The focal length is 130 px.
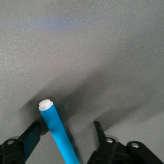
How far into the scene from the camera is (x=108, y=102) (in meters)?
0.144

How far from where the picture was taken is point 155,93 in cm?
14.9

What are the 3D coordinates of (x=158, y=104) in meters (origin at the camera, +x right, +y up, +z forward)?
(0.085, -0.026, 0.154)

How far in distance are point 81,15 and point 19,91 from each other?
92 mm

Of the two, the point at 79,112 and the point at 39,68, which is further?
the point at 79,112

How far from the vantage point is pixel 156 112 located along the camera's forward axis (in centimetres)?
15.7

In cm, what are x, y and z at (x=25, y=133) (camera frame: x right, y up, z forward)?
(-5.5, -5.1, 12.5)

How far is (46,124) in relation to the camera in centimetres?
14.3

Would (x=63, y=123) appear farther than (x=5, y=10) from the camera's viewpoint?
Yes

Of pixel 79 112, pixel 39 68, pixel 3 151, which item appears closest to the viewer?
pixel 3 151

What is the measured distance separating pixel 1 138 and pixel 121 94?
0.142 metres

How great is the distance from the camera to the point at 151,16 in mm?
122

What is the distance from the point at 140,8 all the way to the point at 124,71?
57 mm

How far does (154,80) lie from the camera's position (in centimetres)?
14.3

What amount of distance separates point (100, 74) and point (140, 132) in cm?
9.1

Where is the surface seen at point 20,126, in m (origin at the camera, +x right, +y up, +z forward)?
(-0.067, -0.048, 0.139)

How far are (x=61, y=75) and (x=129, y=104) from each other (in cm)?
8.0

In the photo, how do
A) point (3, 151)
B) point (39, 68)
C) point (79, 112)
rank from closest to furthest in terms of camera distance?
1. point (3, 151)
2. point (39, 68)
3. point (79, 112)

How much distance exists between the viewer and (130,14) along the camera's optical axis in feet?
0.392

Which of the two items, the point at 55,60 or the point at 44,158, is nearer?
the point at 55,60

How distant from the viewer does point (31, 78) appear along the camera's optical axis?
0.124 metres

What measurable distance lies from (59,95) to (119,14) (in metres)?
0.093

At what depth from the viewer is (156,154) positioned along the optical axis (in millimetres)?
179
